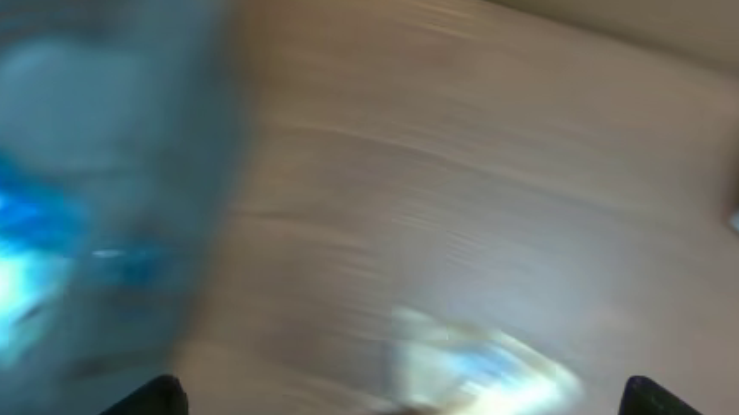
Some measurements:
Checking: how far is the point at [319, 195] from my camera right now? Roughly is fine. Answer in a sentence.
That's 491 mm.

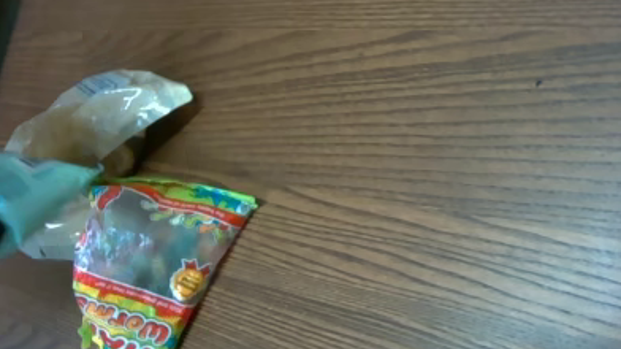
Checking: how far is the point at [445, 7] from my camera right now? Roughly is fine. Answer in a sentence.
That's 343 mm.

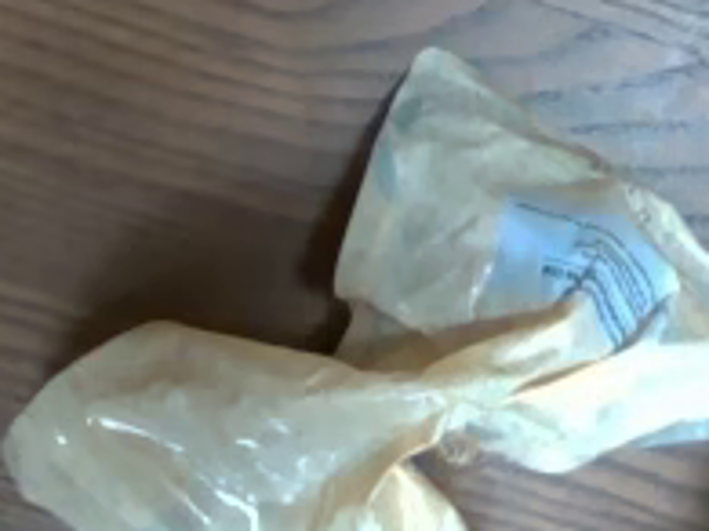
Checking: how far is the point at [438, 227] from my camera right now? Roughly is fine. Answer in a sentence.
That's 323 mm.

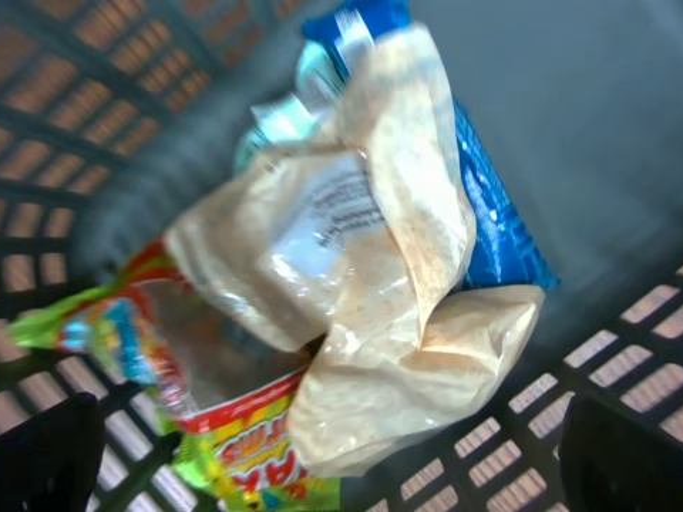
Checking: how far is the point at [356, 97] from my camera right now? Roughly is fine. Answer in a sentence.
That's 189 mm.

